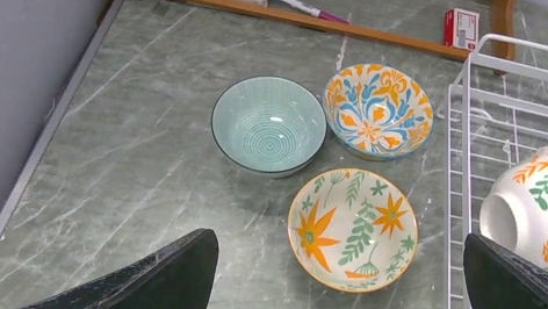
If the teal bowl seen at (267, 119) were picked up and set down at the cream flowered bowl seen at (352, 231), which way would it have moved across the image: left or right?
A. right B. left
A. right
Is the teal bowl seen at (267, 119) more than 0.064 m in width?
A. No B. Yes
B. Yes
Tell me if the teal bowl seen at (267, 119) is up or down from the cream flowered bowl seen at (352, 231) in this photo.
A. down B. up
B. up
